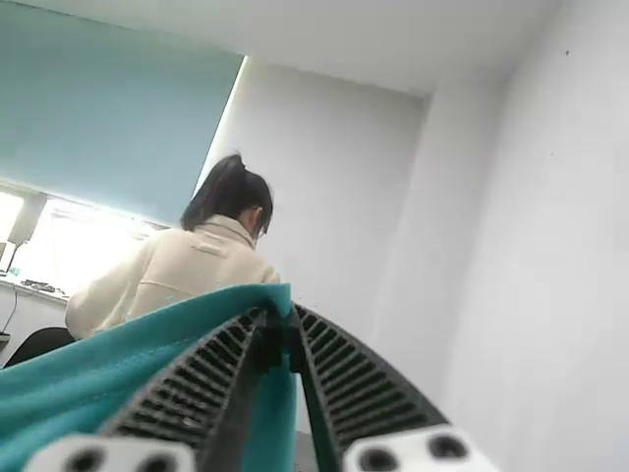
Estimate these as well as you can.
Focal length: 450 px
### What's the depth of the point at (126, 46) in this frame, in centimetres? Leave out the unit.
200.5

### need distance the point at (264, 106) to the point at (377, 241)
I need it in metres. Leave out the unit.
0.728

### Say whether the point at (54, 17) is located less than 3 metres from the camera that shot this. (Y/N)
Y

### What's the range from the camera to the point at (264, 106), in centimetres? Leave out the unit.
183.5

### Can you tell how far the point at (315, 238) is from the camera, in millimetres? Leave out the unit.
1656

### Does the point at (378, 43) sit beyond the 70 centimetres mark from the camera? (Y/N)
Y

